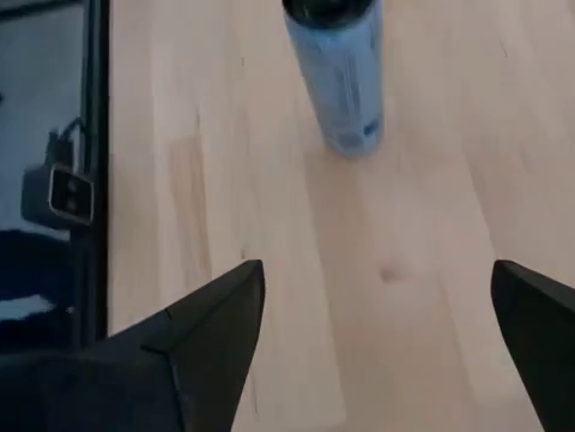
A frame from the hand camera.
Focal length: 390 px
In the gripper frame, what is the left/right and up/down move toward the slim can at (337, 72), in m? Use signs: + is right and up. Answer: -0.016, 0.055
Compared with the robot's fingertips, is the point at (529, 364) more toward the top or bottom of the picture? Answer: bottom
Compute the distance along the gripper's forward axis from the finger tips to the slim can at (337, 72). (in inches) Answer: 6.3
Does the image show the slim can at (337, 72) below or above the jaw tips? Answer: above
